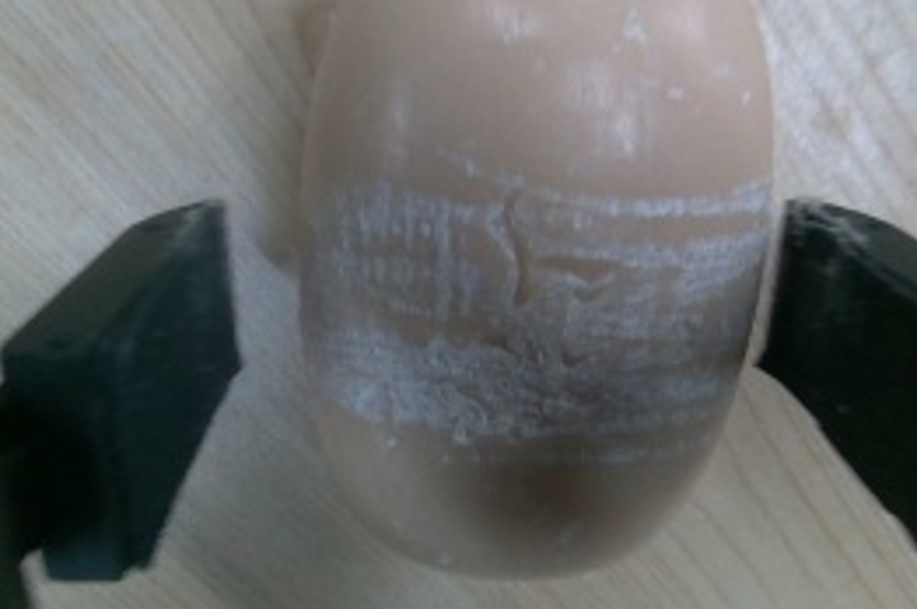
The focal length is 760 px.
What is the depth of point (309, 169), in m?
0.078
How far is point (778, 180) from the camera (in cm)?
10.8
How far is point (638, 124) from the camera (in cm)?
7.1
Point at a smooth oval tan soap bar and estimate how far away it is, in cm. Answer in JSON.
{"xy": [537, 152], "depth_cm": 7.0}
